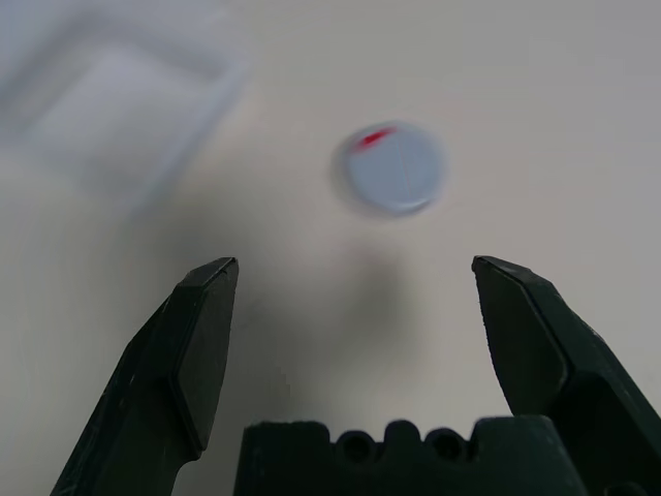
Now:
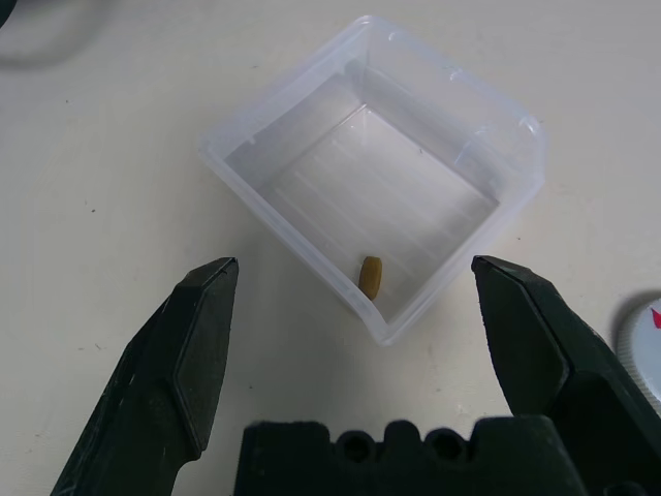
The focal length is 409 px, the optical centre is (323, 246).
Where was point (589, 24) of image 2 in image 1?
out of view
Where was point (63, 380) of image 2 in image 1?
out of view
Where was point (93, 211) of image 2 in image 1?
out of view
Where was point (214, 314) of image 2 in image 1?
on the gripper
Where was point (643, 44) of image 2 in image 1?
out of view
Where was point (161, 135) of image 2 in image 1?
out of view
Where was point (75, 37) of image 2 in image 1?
out of view
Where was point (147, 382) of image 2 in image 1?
on the gripper
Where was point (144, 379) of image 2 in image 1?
on the gripper
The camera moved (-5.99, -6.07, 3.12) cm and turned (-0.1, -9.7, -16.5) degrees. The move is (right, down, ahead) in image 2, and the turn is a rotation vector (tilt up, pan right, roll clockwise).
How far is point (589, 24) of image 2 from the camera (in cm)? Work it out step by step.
In image 1: out of view, so can't triangulate
Depth ≈ 23.5 cm
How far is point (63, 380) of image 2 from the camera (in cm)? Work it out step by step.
In image 1: out of view, so can't triangulate
Depth ≈ 17.1 cm
